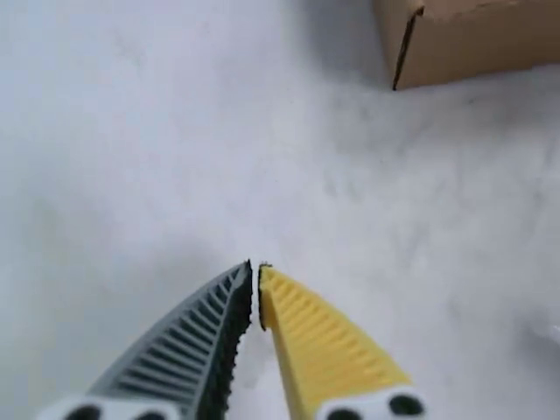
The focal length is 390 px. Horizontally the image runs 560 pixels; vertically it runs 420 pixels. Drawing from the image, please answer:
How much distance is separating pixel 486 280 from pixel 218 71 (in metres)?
0.149

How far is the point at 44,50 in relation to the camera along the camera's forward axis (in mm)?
209

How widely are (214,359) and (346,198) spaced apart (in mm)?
96

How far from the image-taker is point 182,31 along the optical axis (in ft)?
0.650

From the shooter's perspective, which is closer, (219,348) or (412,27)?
(219,348)

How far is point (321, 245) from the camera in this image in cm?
16.5

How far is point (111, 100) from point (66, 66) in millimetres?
34

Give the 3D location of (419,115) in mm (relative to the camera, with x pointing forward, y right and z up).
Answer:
(171, 60, 42)

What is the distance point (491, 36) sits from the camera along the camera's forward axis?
142mm

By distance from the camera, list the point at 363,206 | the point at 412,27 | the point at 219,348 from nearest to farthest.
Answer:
the point at 219,348, the point at 412,27, the point at 363,206

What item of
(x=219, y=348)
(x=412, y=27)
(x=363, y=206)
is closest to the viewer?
(x=219, y=348)

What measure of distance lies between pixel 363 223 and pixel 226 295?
2.91 inches

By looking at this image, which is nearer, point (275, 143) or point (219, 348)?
point (219, 348)

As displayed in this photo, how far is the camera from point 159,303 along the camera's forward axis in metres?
0.170

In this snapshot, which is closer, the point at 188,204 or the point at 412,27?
the point at 412,27

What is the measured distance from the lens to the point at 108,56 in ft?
0.661

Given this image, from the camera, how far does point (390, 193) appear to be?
0.544 ft

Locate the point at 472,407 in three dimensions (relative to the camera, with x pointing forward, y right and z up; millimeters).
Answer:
(146, 71, -72)

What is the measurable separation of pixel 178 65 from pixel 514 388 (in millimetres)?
199

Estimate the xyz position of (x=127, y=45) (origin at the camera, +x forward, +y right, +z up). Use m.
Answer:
(0.201, -0.078, 0.084)

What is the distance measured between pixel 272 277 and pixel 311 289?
4.2 cm

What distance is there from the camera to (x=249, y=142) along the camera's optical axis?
0.180 m

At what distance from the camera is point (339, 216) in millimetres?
167
